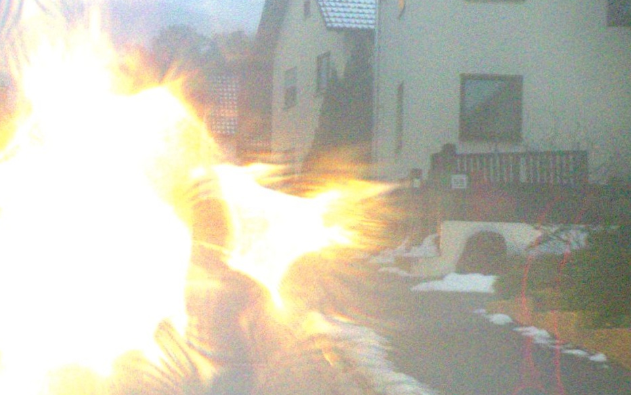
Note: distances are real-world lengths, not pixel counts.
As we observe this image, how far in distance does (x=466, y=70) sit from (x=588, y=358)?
2576 cm

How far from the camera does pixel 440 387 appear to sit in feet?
55.7

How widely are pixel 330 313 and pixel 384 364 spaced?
761 cm

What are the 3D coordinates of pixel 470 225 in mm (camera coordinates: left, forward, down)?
(-2427, 36654, 431)

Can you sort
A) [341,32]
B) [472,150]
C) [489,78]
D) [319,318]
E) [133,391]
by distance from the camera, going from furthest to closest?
1. [341,32]
2. [489,78]
3. [472,150]
4. [319,318]
5. [133,391]

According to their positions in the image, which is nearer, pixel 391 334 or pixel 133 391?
pixel 133 391

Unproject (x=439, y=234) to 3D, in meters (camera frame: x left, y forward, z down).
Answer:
(-2.26, 42.59, 0.68)

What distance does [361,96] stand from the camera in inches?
2741

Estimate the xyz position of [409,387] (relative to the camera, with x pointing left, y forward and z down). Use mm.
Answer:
(-681, 16947, 1374)

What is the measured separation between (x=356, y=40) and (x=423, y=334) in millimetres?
53388

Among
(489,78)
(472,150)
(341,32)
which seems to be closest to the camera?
(472,150)

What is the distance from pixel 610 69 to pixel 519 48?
180 cm

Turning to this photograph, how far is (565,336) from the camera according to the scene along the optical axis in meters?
22.6

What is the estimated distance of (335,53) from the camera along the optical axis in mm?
78302

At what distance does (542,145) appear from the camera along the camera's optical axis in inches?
1792

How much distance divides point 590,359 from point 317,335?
14.2ft

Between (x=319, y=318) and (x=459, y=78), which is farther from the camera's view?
(x=459, y=78)

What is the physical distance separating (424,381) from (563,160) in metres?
28.5

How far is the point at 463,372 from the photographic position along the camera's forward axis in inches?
742

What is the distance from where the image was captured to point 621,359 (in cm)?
1966

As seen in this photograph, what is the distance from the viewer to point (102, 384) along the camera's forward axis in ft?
60.3

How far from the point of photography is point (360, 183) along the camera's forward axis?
181 ft
